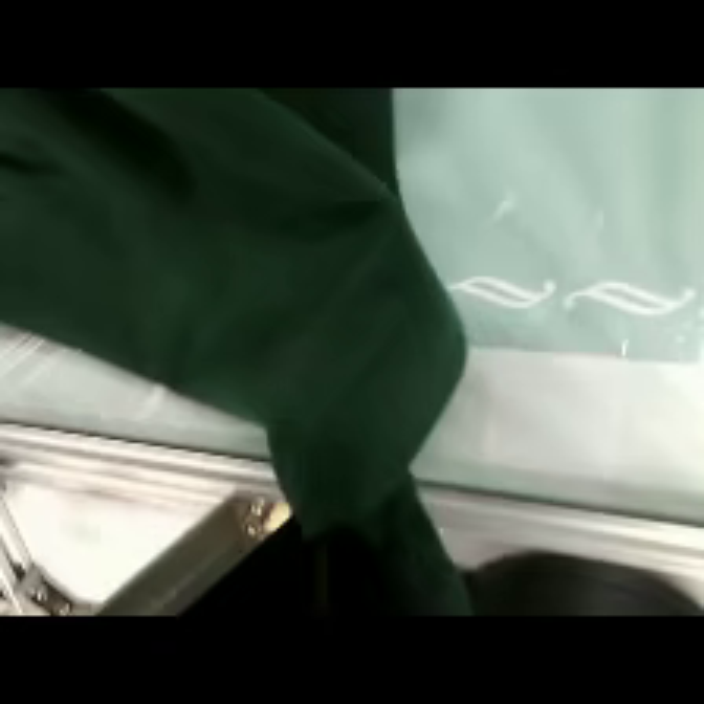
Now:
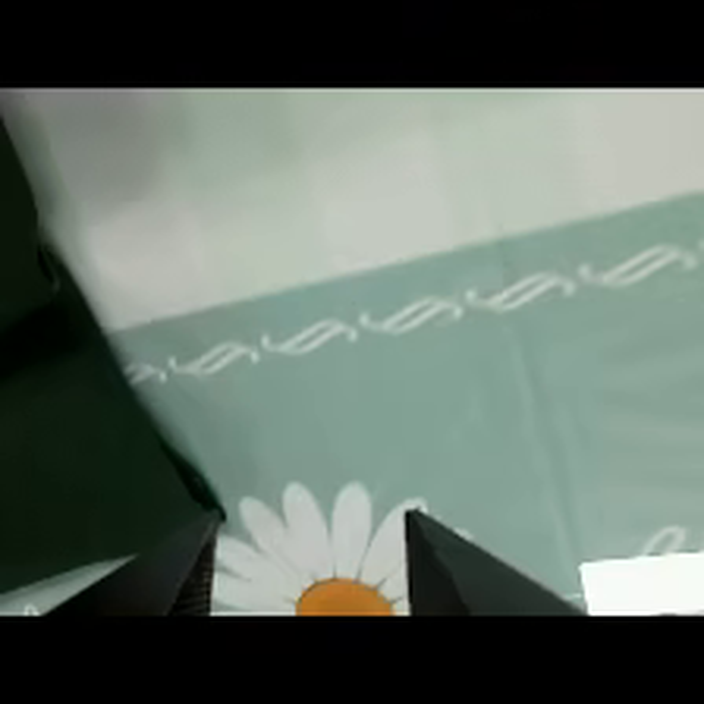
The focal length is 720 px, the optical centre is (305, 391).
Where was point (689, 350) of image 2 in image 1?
out of view
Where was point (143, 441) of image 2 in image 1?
out of view
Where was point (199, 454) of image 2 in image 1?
out of view
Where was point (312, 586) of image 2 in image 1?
out of view
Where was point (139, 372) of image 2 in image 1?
out of view
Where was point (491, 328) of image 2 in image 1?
out of view
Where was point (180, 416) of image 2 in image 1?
out of view
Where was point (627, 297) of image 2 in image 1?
out of view
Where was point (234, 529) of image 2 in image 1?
out of view
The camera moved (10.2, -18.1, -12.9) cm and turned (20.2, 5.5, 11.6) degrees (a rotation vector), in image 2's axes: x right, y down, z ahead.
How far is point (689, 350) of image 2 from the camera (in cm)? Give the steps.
Same point in image 1: out of view, so can't triangulate
Estimated depth ≈ 23.7 cm
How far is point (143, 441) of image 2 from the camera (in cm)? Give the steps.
Same point in image 1: out of view, so can't triangulate
Estimated depth ≈ 27.6 cm
